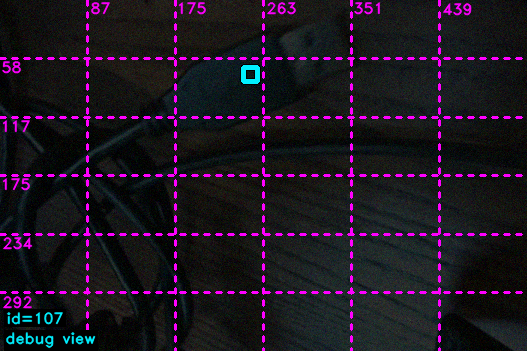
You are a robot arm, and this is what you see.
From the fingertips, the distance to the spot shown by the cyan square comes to 0.059 m.
